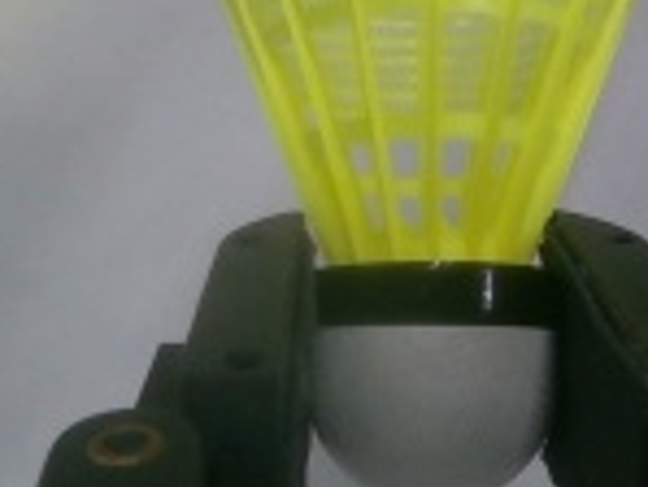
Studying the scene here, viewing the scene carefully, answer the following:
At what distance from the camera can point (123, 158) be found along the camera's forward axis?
0.653ft

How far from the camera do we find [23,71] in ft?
0.66

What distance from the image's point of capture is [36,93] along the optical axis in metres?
0.20

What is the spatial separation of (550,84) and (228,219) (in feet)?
0.42

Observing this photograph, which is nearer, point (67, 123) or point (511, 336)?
point (511, 336)

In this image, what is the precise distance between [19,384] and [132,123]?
2.36 inches

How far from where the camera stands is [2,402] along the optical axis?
176 millimetres

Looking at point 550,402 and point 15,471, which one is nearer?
point 550,402

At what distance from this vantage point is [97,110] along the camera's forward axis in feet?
0.66

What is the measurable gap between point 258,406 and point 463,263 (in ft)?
0.07

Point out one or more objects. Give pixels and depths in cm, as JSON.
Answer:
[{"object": "shuttlecock", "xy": [437, 41], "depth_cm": 7.3}]

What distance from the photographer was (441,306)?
0.08 m

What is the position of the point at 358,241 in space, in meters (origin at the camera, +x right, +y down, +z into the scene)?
(0.003, 0.000, 0.082)

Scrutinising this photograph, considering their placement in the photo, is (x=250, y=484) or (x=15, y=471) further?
(x=15, y=471)

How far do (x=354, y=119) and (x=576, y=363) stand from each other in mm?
30

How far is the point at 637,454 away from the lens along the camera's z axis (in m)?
0.07

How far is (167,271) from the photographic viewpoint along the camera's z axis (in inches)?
7.57

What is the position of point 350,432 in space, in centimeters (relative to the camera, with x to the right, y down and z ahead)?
(0.2, 1.7, 8.7)
